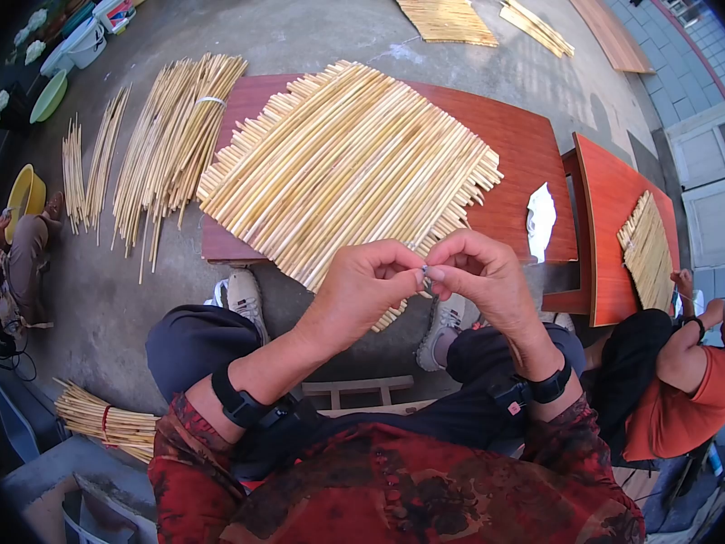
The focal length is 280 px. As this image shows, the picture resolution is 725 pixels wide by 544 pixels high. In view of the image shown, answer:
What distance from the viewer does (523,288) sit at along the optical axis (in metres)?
0.215

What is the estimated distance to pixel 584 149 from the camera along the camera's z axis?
1.791 feet

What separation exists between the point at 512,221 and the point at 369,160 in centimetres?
35.4

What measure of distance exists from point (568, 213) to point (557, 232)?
78mm

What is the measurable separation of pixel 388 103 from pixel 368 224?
28.4 centimetres

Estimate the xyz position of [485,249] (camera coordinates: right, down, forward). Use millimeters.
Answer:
(104, -19, 220)

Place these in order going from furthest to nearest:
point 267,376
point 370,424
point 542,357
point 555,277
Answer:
point 555,277 → point 370,424 → point 542,357 → point 267,376

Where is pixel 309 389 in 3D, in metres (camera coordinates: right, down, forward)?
(-0.134, 0.296, 0.653)

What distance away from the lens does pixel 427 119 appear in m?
0.532

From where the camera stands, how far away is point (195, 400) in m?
0.203

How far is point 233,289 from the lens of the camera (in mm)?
630

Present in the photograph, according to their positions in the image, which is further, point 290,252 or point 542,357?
point 290,252

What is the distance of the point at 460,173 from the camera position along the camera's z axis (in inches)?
21.06

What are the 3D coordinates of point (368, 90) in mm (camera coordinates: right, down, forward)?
(12, -404, 525)

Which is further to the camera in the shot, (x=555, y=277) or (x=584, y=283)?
(x=555, y=277)

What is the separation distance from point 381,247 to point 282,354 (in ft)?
0.385

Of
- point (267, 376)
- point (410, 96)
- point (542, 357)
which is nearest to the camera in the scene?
point (267, 376)

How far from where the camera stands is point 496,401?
10.07 inches

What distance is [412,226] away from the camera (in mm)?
516

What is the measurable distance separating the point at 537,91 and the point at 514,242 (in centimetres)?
86.6

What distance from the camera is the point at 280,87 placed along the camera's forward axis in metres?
0.505

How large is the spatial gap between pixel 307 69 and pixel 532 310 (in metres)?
0.939

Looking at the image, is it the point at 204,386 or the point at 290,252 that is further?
the point at 290,252
